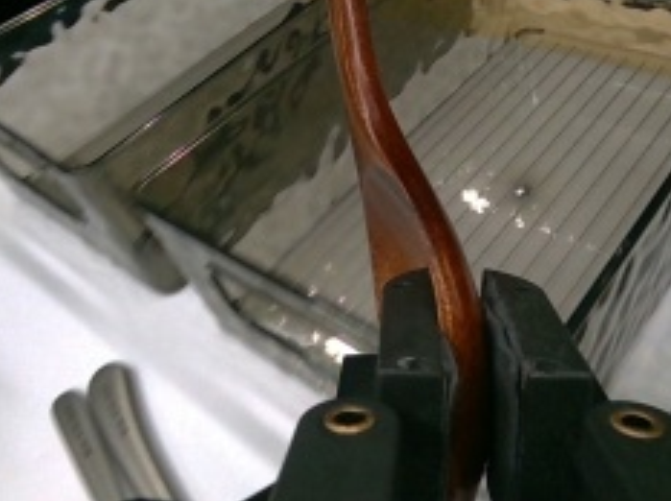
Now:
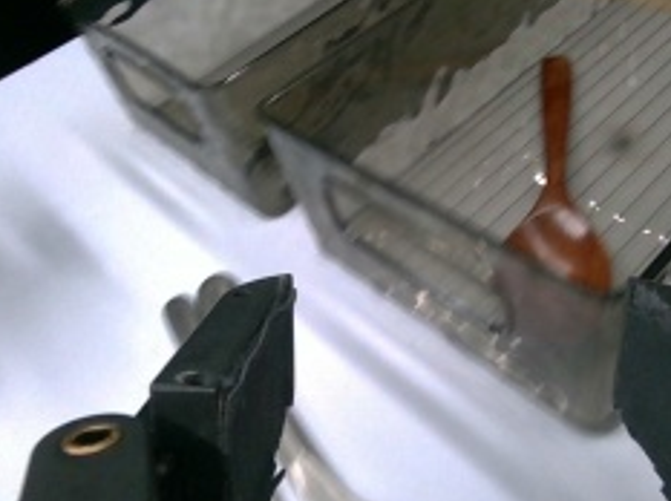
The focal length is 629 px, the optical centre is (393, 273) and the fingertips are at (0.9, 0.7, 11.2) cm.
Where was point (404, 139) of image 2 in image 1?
[303, 201]
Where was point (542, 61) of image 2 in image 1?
[442, 107]
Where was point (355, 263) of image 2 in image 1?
[255, 342]
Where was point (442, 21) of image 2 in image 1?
[330, 78]
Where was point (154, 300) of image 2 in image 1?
[42, 397]
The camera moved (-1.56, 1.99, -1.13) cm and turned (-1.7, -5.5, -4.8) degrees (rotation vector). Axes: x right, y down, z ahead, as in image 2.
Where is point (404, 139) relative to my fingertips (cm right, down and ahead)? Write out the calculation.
Same point in image 1: (303, 201)
Lens distortion: small
Corrected for the turn = (303, 201) rotated by (1.7, 5.5, 4.8) degrees = (371, 178)
Parallax in y = 178 - 139 = 39 px
Pixels from centre = 178 - 273 = -95 px
Depth = (focal length * move down - pixels from centre * move ahead) / parallax = (629 * 1.99 - (-95) * (-1.13)) / 39 = (1251.71 - 107.35) / 39 = 1144.36 / 39 = 29.3 cm
Right of the camera = (x - centre x) * depth / focal length = (404 - 393) * 29.3 / 629 = 0.5 cm
Down from the camera = (y - centre y) * depth / focal length = (139 - 273) * 29.3 / 629 = -6.2 cm
From the fingertips = (right, down, depth) - fingertips = (0.5, -6.2, 29.3) - (0.9, 0.7, 11.2) = (-0.4, -6.9, 18.1) cm
Between the fingers? no
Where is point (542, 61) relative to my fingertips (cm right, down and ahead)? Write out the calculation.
Same point in image 1: (442, 107)
Lens distortion: small
Corrected for the turn = (442, 107) rotated by (1.7, 5.5, 4.8) degrees = (519, 92)
Parallax in y = 92 - 61 = 31 px
Pixels from centre = 92 - 273 = -181 px
Depth = (focal length * move down - pixels from centre * move ahead) / parallax = (629 * 1.99 - (-181) * (-1.13)) / 31 = (1251.71 - 204.53) / 31 = 1047.18 / 31 = 33.8 cm
Right of the camera = (x - centre x) * depth / focal length = (542 - 393) * 33.8 / 629 = 8.0 cm
Down from the camera = (y - centre y) * depth / focal length = (61 - 273) * 33.8 / 629 = -11.4 cm
From the fingertips = (right, down, depth) - fingertips = (8.0, -11.4, 33.8) - (0.9, 0.7, 11.2) = (7.1, -12.1, 22.6) cm
Between the fingers? no
